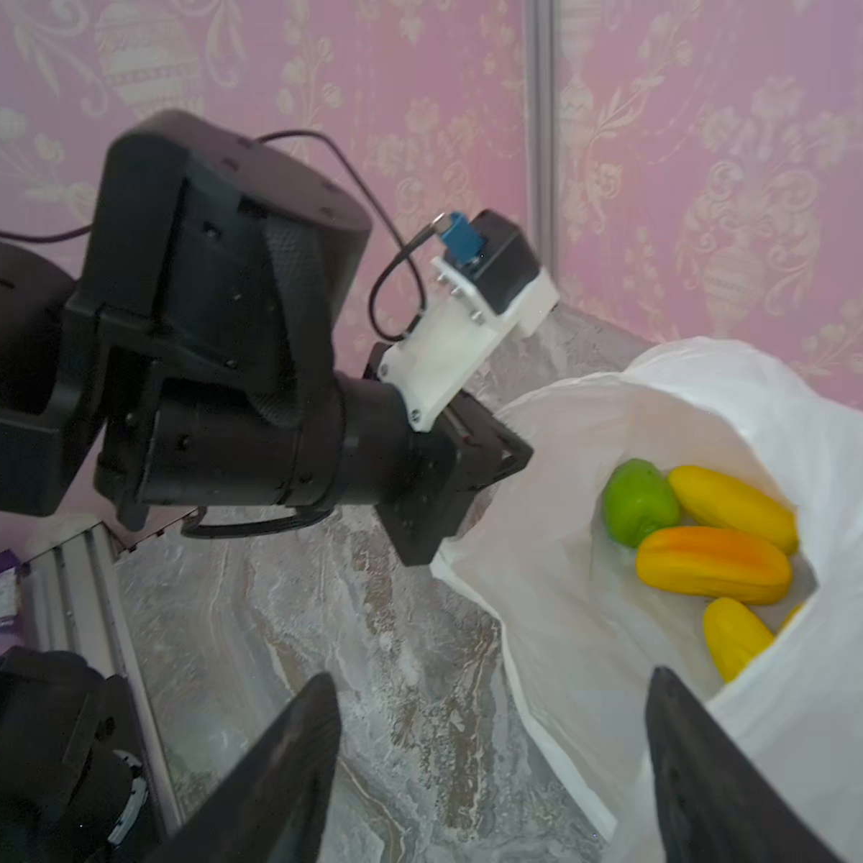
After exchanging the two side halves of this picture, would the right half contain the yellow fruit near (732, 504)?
no
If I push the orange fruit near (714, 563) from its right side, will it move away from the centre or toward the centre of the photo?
toward the centre
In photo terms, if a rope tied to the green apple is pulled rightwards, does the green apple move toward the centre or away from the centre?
away from the centre
